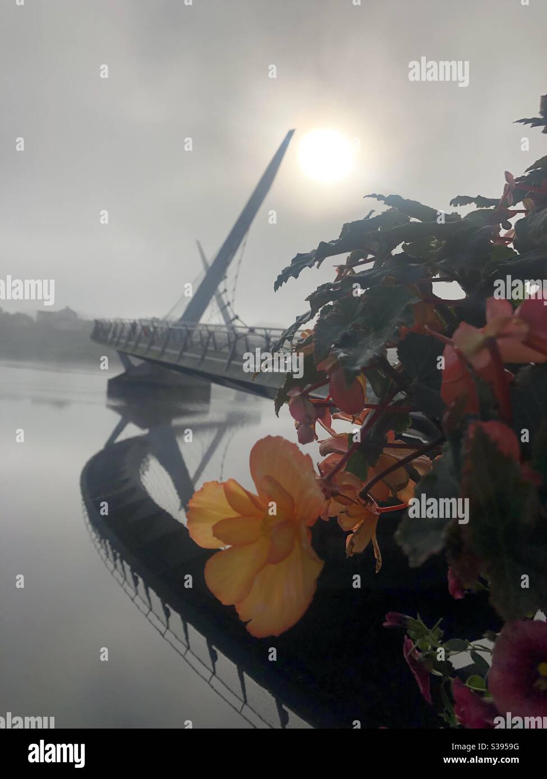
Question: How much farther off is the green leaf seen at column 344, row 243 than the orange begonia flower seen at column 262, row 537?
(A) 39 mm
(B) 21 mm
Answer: (A) 39 mm

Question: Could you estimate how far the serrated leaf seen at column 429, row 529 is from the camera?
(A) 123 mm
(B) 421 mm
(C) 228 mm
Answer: (C) 228 mm

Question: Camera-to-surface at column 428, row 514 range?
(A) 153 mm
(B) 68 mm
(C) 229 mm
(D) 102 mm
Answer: (C) 229 mm

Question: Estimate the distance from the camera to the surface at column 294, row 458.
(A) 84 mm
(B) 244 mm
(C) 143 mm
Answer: (B) 244 mm

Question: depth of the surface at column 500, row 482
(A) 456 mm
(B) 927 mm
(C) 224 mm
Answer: (C) 224 mm

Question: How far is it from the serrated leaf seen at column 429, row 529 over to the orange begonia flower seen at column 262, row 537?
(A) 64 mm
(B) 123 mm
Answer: (A) 64 mm

